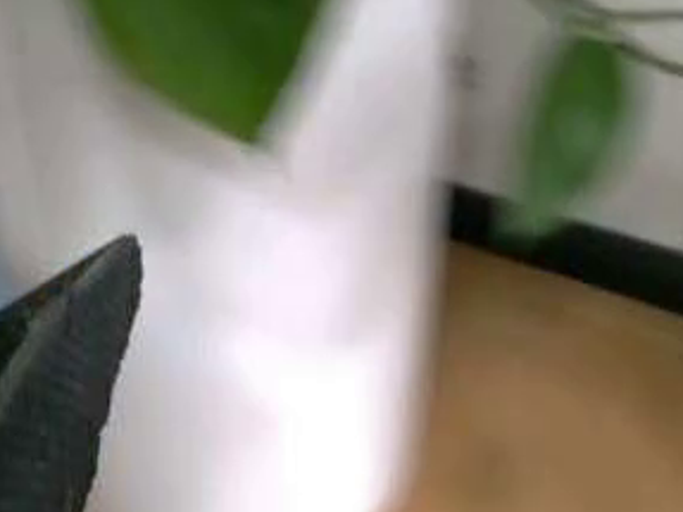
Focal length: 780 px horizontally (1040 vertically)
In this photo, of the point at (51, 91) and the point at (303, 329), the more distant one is the point at (303, 329).
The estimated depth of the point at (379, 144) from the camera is 54.0 cm.
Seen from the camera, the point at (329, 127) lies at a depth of 50.0 cm.
